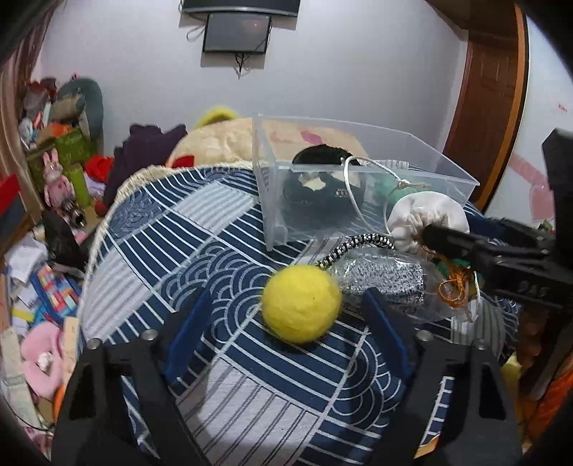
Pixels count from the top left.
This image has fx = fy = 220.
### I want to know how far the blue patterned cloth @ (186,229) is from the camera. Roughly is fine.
19cm

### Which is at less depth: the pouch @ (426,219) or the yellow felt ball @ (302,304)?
the yellow felt ball

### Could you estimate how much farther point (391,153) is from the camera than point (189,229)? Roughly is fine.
12cm

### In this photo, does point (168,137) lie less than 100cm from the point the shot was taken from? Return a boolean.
true

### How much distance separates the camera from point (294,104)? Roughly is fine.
135cm

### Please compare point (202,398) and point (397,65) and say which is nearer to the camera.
point (202,398)

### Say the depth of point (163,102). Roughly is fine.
110cm

